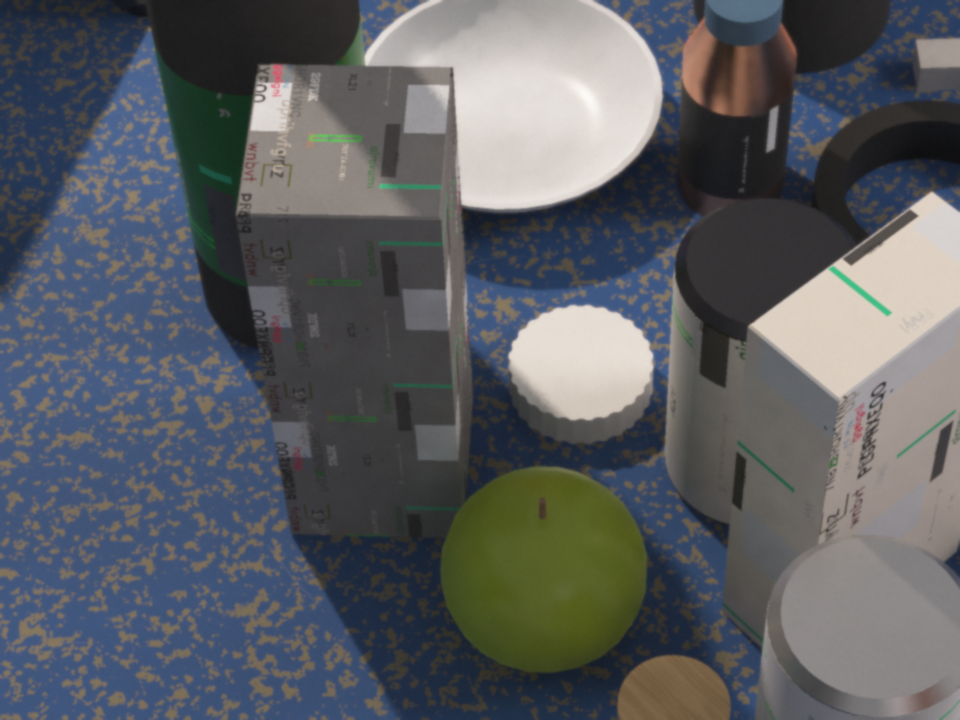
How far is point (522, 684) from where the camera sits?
2.858 ft

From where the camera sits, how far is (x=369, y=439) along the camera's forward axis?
2.823ft

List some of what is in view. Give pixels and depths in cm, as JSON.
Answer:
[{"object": "bottle", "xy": [735, 105], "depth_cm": 94.5}, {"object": "box", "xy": [360, 294], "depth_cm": 79.4}]

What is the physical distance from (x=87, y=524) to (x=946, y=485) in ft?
1.07

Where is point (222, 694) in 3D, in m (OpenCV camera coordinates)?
(-0.094, 0.122, 0.873)

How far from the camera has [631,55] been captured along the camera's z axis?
40.58 inches

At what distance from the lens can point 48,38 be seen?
108.1 centimetres

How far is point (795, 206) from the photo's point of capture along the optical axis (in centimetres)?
84.5

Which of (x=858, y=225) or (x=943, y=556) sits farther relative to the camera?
(x=858, y=225)

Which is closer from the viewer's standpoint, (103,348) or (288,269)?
(288,269)

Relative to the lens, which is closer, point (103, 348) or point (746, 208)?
point (746, 208)

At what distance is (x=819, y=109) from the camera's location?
1.04 metres

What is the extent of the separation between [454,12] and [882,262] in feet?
1.12

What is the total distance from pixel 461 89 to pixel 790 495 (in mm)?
323

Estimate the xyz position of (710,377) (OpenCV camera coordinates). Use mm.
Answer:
(81, 6, 840)

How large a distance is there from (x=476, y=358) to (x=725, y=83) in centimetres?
14.7

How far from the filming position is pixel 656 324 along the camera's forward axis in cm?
97.0

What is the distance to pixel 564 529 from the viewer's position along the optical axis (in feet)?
2.73
